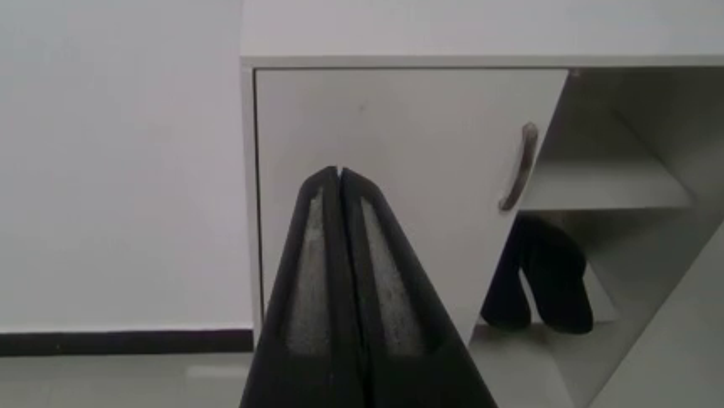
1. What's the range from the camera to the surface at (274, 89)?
38.6 cm
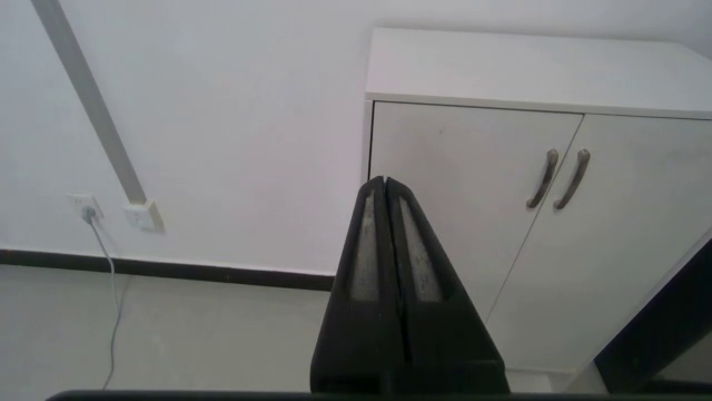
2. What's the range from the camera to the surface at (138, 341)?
95.5 cm
